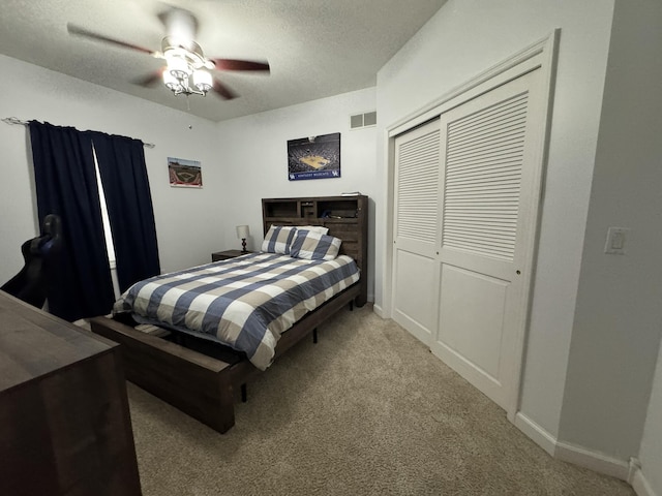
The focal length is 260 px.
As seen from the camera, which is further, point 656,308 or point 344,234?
point 344,234

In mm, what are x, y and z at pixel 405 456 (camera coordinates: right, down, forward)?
(377, 1049, 1312)

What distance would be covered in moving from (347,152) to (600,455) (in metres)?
3.27

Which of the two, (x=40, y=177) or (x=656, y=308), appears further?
(x=40, y=177)

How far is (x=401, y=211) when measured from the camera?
2.59 meters

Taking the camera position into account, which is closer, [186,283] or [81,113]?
[186,283]

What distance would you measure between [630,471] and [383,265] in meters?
2.00

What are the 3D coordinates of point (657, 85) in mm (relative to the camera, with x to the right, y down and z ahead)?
(1280, -639, 1022)

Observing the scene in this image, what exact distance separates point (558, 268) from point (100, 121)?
4360 millimetres

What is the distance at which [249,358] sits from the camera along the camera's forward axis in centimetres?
153

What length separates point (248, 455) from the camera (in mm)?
1323

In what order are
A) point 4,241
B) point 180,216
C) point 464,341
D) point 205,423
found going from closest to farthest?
1. point 205,423
2. point 464,341
3. point 4,241
4. point 180,216

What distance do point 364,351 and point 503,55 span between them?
223 cm

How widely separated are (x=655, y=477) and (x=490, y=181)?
1.51 m

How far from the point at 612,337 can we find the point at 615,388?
0.80 ft

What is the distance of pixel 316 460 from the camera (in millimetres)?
1296

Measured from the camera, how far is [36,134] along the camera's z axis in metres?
2.50

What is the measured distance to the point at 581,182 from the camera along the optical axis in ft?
3.79

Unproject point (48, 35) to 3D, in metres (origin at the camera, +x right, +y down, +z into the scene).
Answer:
(-2.27, -1.71, 2.09)

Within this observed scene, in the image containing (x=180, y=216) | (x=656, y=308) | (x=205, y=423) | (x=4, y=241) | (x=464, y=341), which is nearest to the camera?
(x=656, y=308)

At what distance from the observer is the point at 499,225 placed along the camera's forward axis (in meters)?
1.58

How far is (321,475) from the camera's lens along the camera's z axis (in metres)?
1.22

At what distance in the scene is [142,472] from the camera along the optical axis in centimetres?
123
